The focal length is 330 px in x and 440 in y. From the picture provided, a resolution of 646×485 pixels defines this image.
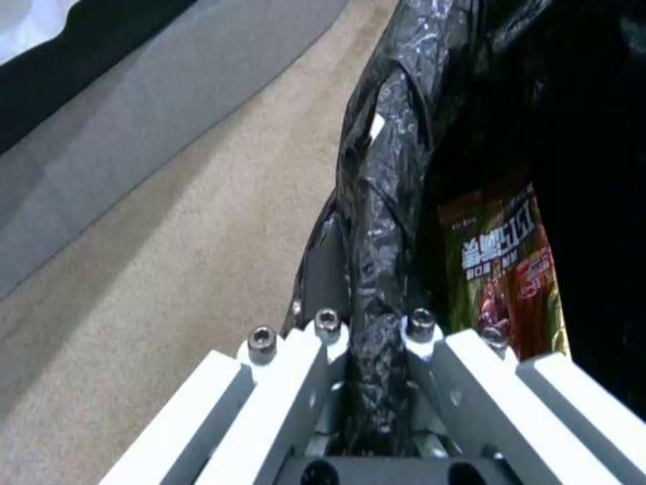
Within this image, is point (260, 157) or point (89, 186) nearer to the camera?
point (89, 186)

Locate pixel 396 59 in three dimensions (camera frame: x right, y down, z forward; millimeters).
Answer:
(28, -52, 124)

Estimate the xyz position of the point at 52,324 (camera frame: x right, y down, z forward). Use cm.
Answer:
(-38.9, 8.9, 46.8)

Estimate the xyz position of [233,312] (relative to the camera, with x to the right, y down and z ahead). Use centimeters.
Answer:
(-13.4, 8.0, 49.7)

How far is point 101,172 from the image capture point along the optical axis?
523 millimetres

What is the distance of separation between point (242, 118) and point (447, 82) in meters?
0.628

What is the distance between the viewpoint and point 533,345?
7.34 inches

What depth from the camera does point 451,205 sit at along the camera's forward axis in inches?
9.42

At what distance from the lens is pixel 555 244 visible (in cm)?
21.6

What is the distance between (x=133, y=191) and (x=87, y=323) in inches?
7.78

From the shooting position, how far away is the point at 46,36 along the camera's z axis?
0.328 m

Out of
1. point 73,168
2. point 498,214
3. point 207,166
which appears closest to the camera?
point 498,214

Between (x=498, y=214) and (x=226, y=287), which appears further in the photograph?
(x=226, y=287)

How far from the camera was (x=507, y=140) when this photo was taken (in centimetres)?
20.1

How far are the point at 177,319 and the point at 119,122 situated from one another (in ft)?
0.831

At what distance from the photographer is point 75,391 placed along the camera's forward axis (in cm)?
42.8

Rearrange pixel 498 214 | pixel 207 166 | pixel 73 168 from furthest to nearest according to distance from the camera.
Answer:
pixel 207 166 → pixel 73 168 → pixel 498 214

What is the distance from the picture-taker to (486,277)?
0.215 metres

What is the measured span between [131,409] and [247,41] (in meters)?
0.535

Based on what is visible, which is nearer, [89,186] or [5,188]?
[5,188]

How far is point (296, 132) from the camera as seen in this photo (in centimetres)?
69.6

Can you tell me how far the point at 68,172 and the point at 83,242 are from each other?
0.319 ft

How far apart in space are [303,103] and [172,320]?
0.451 meters
